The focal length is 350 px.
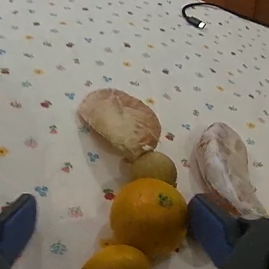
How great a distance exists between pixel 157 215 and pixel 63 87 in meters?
0.134

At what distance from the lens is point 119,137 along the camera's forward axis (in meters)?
0.195

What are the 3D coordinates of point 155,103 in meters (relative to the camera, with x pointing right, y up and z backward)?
(0.016, 0.024, -0.267)

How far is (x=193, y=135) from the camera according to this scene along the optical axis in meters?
0.253

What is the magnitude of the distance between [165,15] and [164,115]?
0.203 metres

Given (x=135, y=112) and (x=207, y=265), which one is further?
(x=135, y=112)

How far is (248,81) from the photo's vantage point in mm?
348

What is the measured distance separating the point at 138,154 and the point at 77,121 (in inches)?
2.22

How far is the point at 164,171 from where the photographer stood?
185 mm

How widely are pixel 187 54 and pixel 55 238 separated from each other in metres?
0.244

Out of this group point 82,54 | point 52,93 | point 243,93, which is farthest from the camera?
point 243,93

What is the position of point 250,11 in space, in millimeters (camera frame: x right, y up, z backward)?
(244, 253, -665)

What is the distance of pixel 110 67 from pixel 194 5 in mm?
251

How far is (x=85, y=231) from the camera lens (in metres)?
0.168

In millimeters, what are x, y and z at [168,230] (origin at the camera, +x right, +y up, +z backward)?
(16, -43, -153)

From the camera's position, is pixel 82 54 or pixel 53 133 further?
pixel 82 54

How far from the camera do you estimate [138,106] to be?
8.35 inches

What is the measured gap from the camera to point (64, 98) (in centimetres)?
23.8

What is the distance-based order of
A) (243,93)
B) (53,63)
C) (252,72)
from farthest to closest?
(252,72) → (243,93) → (53,63)

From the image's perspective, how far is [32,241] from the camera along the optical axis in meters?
0.154

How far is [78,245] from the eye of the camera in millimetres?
161

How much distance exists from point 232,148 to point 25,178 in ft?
0.446
